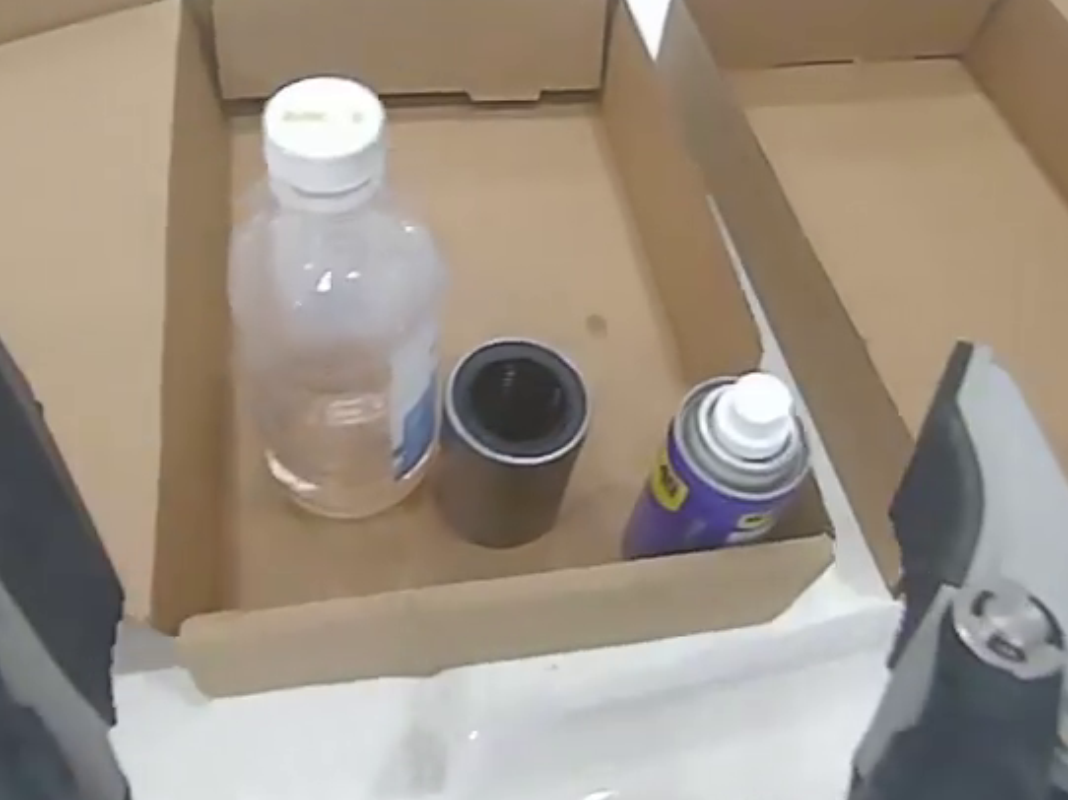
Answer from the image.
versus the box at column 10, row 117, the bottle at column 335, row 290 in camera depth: closer
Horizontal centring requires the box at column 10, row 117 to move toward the right.
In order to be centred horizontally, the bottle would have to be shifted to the right.
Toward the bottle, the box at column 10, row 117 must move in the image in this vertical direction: down.
